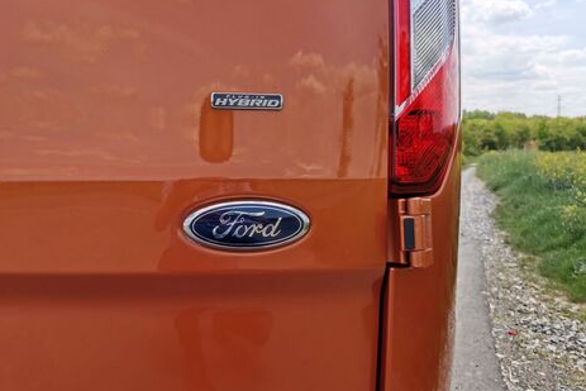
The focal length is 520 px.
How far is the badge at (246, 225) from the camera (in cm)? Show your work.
Edges: (182, 225), (309, 225)
Actual size ≈ 15.3 cm
Size in the image = 309 − 182 = 127 px
Depth = focal length × actual size / size in the image = 520 × 15.3 / 127 = 62.6 cm
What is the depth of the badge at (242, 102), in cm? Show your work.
Edges: (210, 100), (283, 102)
Actual size ≈ 8.8 cm
Size in the image = √((283 − 210)² + (102 − 100)²) = 73 px
Depth = focal length × actual size / size in the image = 520 × 8.8 / 73 = 62.7 cm
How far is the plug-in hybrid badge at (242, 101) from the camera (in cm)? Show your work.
Edges: (210, 100), (283, 102)
Actual size ≈ 8.8 cm
Size in the image = √((283 − 210)² + (102 − 100)²) = 73 px
Depth = focal length × actual size / size in the image = 520 × 8.8 / 73 = 62.7 cm
